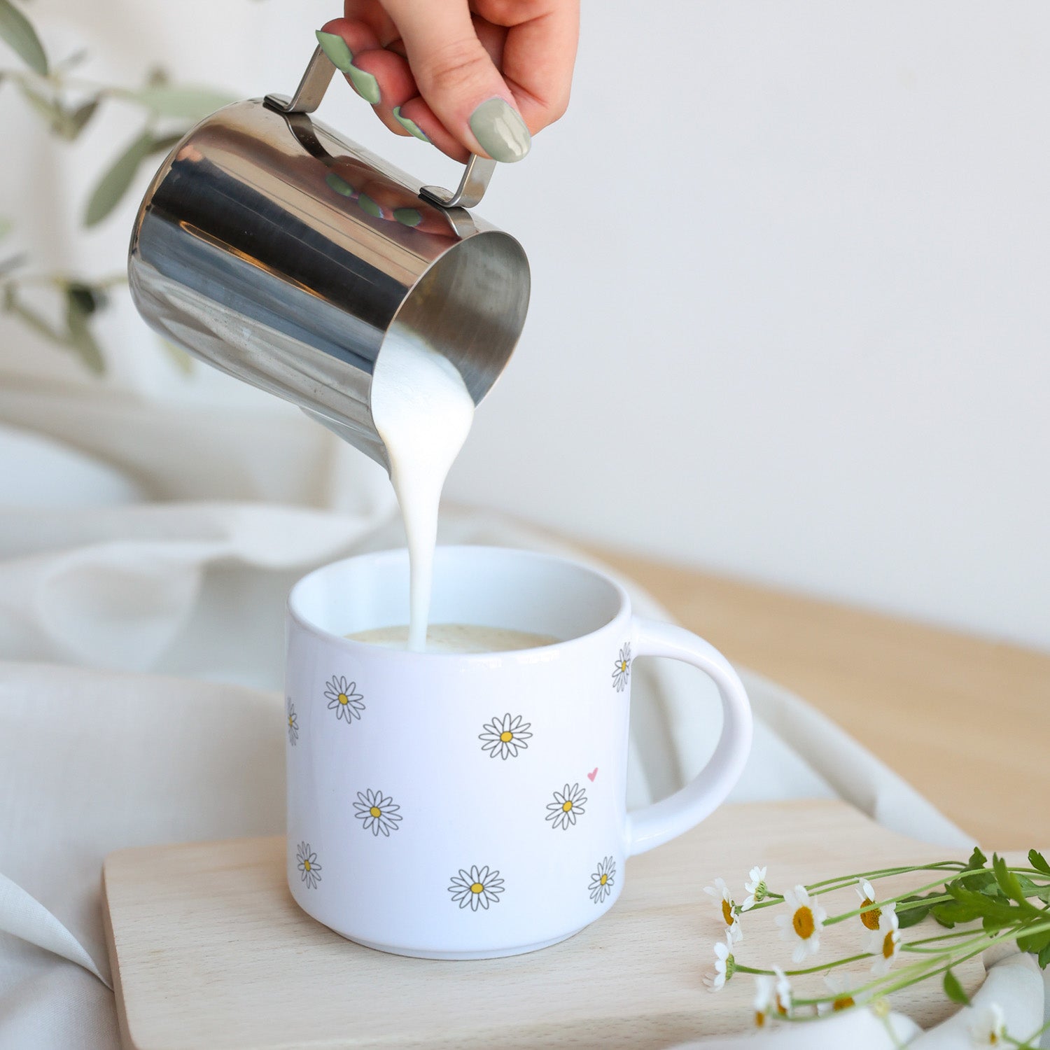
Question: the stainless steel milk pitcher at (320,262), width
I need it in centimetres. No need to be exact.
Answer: 8

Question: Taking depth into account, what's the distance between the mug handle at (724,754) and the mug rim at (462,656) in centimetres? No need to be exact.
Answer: 9

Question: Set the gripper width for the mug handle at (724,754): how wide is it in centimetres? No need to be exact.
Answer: 4

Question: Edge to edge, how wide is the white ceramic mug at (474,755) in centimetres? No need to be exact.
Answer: 12

